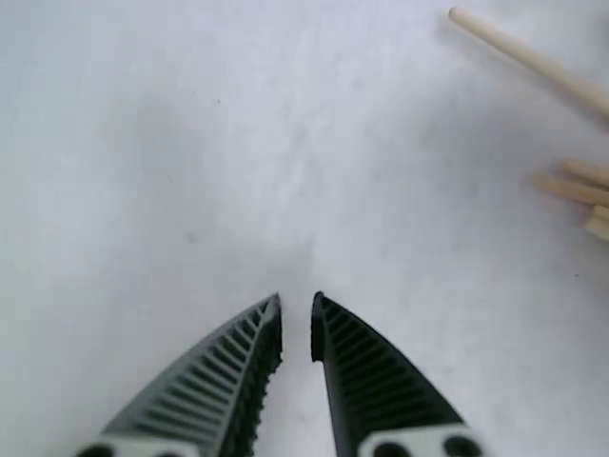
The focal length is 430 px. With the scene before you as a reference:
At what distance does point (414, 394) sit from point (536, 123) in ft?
0.379

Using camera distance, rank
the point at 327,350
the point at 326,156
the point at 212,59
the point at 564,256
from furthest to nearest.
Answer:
the point at 212,59, the point at 326,156, the point at 564,256, the point at 327,350

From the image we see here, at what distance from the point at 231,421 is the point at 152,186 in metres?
0.128

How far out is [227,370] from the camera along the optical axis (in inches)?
3.92

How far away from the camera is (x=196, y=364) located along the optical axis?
102mm

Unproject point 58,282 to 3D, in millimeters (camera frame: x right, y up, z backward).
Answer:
(-107, -24, -189)

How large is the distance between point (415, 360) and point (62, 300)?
148 millimetres

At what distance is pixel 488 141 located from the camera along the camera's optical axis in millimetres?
158

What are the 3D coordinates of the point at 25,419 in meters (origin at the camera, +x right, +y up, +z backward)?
(-0.116, -0.080, -0.178)

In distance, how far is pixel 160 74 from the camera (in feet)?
0.657

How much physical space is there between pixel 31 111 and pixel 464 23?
204 millimetres

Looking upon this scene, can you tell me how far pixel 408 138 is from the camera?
166mm

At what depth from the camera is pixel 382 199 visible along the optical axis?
0.163 m

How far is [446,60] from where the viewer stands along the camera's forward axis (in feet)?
0.554

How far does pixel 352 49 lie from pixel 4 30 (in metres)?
0.193

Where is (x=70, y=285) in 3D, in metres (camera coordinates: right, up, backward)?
(-0.101, -0.025, -0.187)

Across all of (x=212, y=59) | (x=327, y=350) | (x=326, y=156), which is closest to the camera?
(x=327, y=350)

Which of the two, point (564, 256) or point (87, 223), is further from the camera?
point (87, 223)

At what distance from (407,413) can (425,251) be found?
0.263 ft

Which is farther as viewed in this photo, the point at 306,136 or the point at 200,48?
the point at 200,48

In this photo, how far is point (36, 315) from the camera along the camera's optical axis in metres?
0.188

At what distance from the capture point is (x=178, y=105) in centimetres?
19.4

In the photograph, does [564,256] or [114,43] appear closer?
[564,256]
